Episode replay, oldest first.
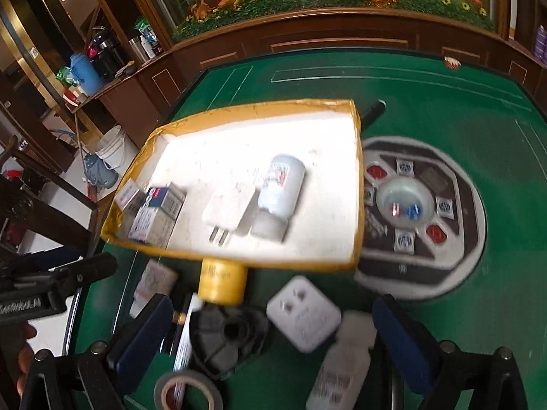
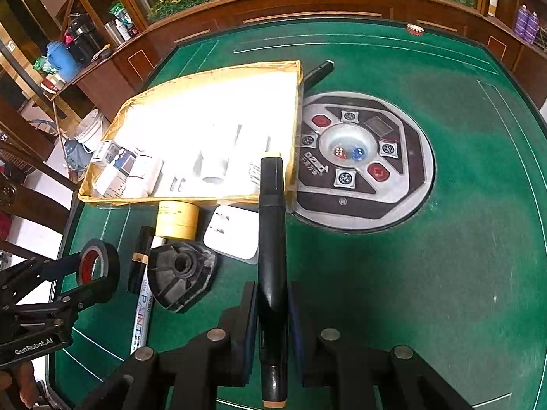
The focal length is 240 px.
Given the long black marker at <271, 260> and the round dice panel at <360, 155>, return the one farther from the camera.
The round dice panel
